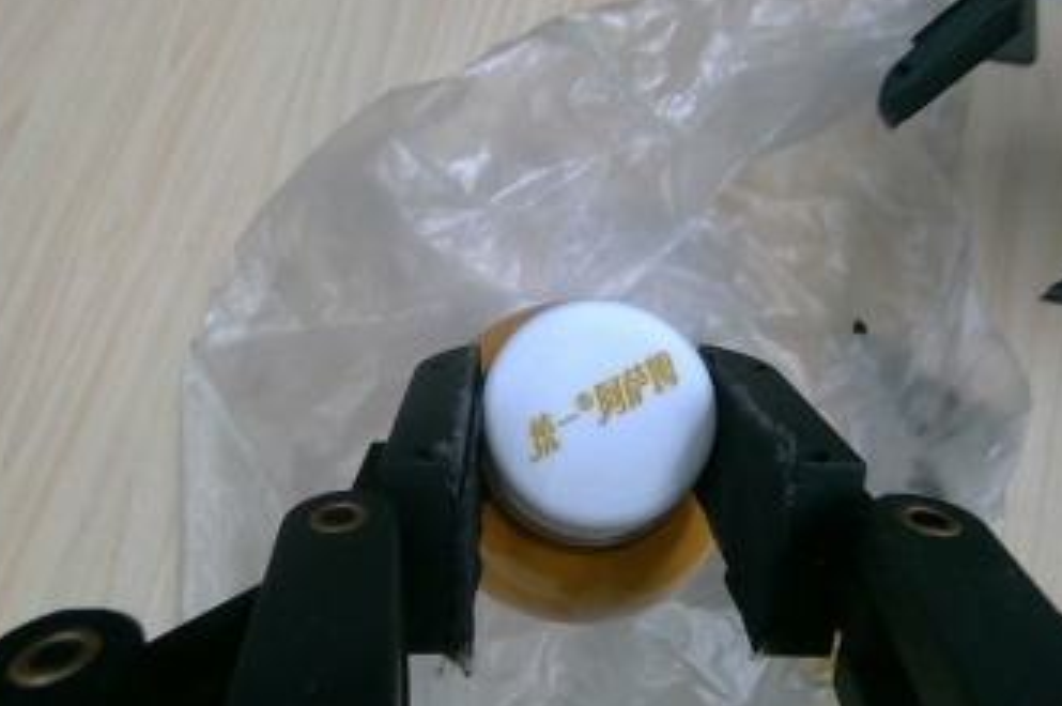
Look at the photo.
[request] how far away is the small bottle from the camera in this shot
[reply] 8.9 cm
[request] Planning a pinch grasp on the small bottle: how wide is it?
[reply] 2.8 cm
